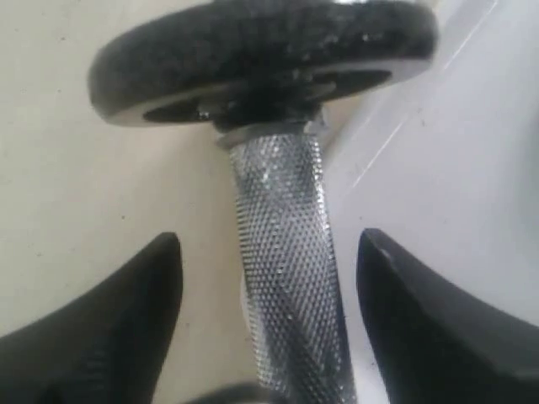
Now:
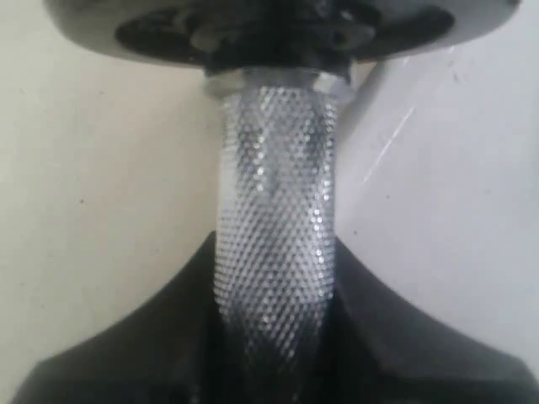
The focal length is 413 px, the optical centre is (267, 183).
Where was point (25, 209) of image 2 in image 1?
[78, 228]
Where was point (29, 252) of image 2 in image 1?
[79, 264]
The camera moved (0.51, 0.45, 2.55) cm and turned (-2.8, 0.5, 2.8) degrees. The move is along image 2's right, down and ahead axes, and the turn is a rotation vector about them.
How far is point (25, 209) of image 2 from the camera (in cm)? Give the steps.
Same point in image 1: (78, 228)
Lens distortion: small
Corrected for the turn = (78, 228) rotated by (2.8, -0.5, -2.8) degrees = (76, 217)
Disparity in x = 76 − 25 = 51 px
Pixels from centre = 76 − 267 = -191 px
Depth = (focal length × move right − pixels from centre × move ahead) / disparity = (413 × 0.51 − (-191) × 2.55) / 51 = (210.63 − (-487.05)) / 51 = 697.68 / 51 = 13.7 cm
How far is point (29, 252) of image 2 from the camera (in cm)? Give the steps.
Same point in image 1: (79, 264)
Lens distortion: small
Corrected for the turn = (79, 264) rotated by (2.8, -0.5, -2.8) degrees = (80, 253)
Disparity in x = 80 − 29 = 51 px
Pixels from centre = 80 − 267 = -187 px
Depth = (focal length × move right − pixels from centre × move ahead) / disparity = (413 × 0.51 − (-187) × 2.55) / 51 = (210.63 − (-476.85)) / 51 = 687.48 / 51 = 13.5 cm
